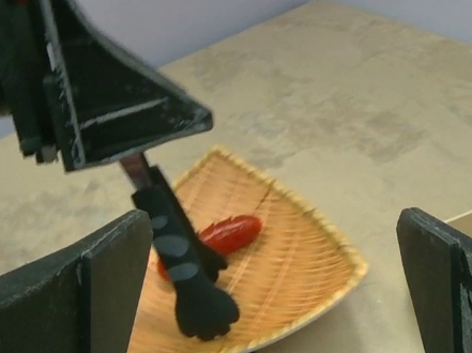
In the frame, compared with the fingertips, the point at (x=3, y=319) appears lower.
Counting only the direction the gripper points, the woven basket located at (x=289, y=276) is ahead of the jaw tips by 3.8 inches.
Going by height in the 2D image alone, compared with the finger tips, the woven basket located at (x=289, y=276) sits lower.
